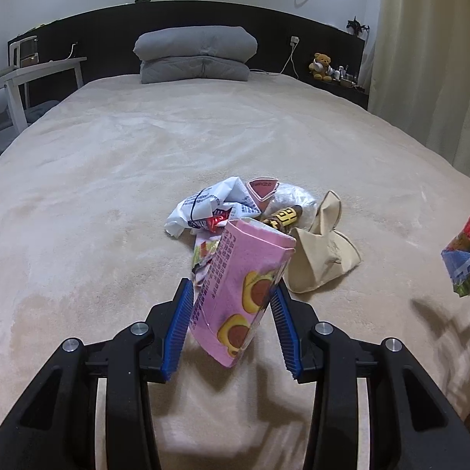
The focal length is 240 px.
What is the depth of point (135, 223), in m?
0.22
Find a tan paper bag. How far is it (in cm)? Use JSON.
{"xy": [325, 255], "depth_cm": 15.9}
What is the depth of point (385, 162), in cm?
42.1
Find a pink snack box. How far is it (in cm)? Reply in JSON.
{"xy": [252, 256], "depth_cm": 8.9}
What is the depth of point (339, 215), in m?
0.21
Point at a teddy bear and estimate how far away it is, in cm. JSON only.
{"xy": [320, 68], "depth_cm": 155.1}
